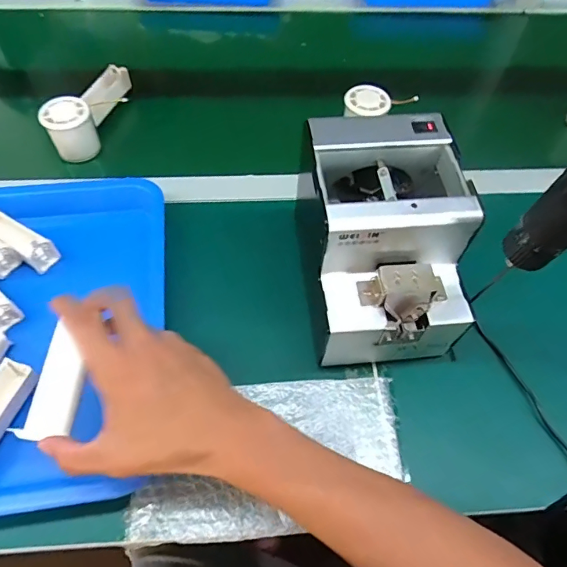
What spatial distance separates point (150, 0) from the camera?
2.672 feet

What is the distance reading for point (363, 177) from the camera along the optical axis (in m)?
0.42

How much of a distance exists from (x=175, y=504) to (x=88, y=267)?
0.26 m

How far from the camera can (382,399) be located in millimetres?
413

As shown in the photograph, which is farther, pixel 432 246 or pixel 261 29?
pixel 261 29

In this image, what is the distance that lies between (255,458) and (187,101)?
57.9cm

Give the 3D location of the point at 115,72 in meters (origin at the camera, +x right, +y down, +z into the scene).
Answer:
(-0.234, -0.293, 0.626)

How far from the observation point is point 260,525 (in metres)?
0.35

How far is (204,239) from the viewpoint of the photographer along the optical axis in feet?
1.72

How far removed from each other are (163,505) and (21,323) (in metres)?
0.23

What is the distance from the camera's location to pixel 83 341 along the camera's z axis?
0.983 ft

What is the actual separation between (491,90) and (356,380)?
2.672ft

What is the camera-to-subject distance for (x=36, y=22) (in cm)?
92.7

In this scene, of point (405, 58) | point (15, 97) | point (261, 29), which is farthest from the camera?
point (15, 97)

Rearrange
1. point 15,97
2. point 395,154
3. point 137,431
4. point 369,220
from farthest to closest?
point 15,97, point 395,154, point 369,220, point 137,431

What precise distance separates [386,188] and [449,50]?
2.475ft

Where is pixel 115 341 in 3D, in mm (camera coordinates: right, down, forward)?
(-112, 39, 301)

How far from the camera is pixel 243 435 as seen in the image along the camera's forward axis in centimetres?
29.7

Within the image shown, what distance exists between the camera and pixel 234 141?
0.73m

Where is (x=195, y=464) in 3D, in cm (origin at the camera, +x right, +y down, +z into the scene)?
(-5.6, 11.5, 28.7)

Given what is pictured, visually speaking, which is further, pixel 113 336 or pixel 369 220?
pixel 369 220

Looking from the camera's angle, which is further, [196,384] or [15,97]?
[15,97]

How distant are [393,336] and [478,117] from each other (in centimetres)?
81.9
